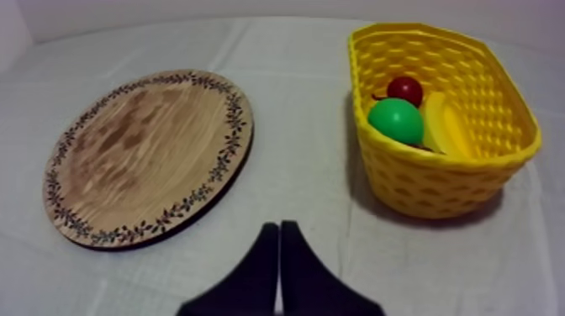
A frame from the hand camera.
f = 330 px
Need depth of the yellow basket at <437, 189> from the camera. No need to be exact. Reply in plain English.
The depth is 0.25 m.
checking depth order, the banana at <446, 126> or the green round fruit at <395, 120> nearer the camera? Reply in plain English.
It's the green round fruit.
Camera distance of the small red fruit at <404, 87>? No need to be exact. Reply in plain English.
The small red fruit at <404, 87> sits about 0.37 m away.
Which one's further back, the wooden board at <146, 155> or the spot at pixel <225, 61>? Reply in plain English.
I think the spot at pixel <225, 61>.
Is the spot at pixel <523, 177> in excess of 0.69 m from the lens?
no
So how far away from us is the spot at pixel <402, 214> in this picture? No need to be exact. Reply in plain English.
0.30 m from the camera.
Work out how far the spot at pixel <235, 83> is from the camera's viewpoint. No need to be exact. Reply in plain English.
About 0.46 m.
